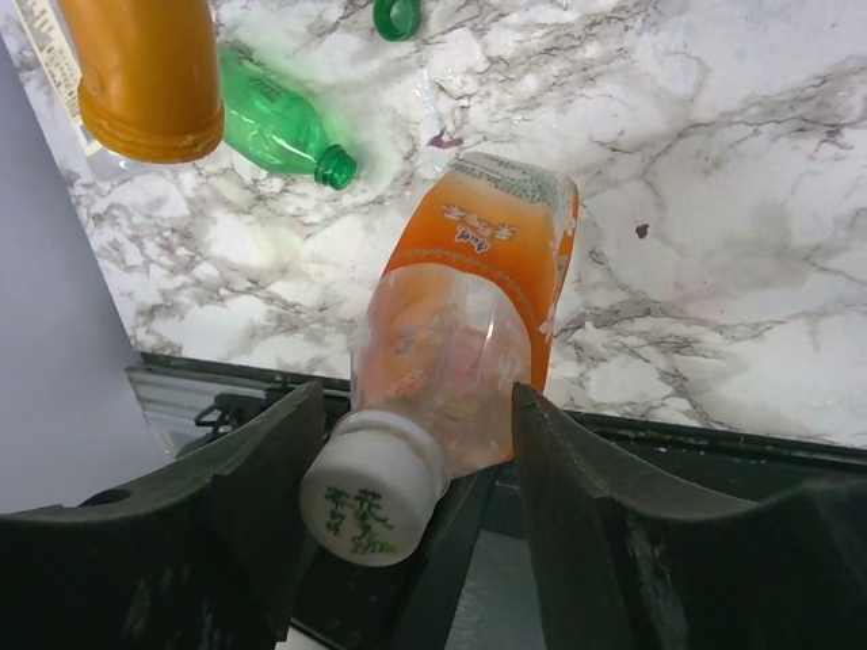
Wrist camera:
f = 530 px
Someone behind the camera has a finger on the orange bottle at (149, 88). Should I tell them to slide it left or right to reach the white cap at (369, 493)?
A: left
B: right
Answer:
B
By the rule that equal-sized things look smaller with distance, which of two equal-sized objects at these positions would seem largest, the orange bottle at (149, 88) or the slim green bottle at (275, 129)?
A: the slim green bottle
B: the orange bottle
Answer:
B
Seen from the camera, does reaching the white cap at (369, 493) from its left put the hand between the orange bottle at (149, 88) and the white cap at (369, 493)?
A: yes
B: no
Answer:
A
Towing the orange bottle at (149, 88) and the slim green bottle at (275, 129) away from the lens together, is the slim green bottle at (275, 129) the trailing one?
A: no
B: yes
Answer:
A
